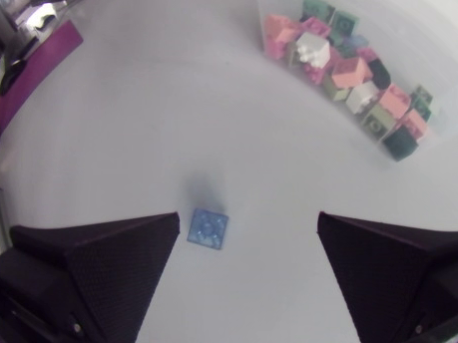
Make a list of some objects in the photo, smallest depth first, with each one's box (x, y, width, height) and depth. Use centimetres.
1. green toy block: [330, 11, 29, 26], 15.6 cm
2. pink toy block: [356, 47, 23, 16], 16.1 cm
3. pink toy block: [401, 109, 27, 32], 17.3 cm
4. pink toy block: [379, 84, 32, 36], 17.7 cm
5. green toy block: [327, 31, 17, 15], 17.9 cm
6. pink toy block: [301, 17, 30, 21], 18.6 cm
7. blue toy block: [188, 208, 41, 41], 19.3 cm
8. pink toy block: [331, 57, 41, 32], 20.5 cm
9. green toy block: [383, 126, 35, 36], 21.2 cm
10. white toy block: [345, 81, 35, 34], 21.2 cm
11. white toy block: [296, 32, 34, 36], 21.7 cm
12. green toy block: [361, 104, 35, 37], 22.2 cm
13. pink toy block: [264, 15, 37, 29], 22.9 cm
14. pink toy block: [303, 47, 39, 38], 24.7 cm
15. green toy block: [322, 74, 28, 28], 24.7 cm
16. green toy block: [285, 41, 16, 27], 25.6 cm
17. pink toy block: [264, 38, 23, 22], 26.7 cm

